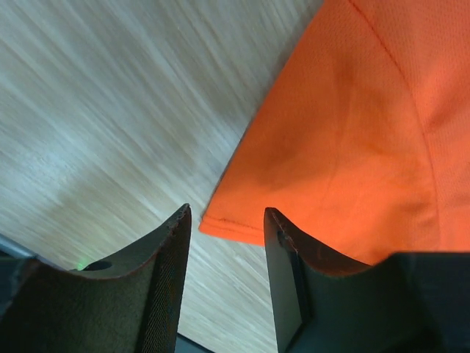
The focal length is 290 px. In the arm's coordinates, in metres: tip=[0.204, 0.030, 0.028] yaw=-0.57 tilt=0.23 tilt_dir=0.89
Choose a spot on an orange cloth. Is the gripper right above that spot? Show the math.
Orange cloth: at (355, 146)
Going straight down, the gripper lands at: (228, 191)
Offset right in the picture: about 0.065 m
Offset up in the picture: about 0.030 m
Picture right, in the arm's axes = (cos(yaw), sin(yaw)) = (cos(-0.57), sin(-0.57)) = (0.842, -0.540)
Picture up, in the arm's axes = (-sin(yaw), cos(yaw)) = (0.540, 0.842)
Move = offset right * picture right + offset up * picture up = 0.065 * (0.842, -0.540) + 0.030 * (0.540, 0.842) = (0.071, -0.010) m
Goal = tip + move = (0.204, 0.030) + (0.071, -0.010) = (0.275, 0.020) m
Distance to move = sqrt(0.071^2 + (-0.010)^2) = 0.072 m
Lined up (within 0.02 m)? 0.072 >= 0.02, so no
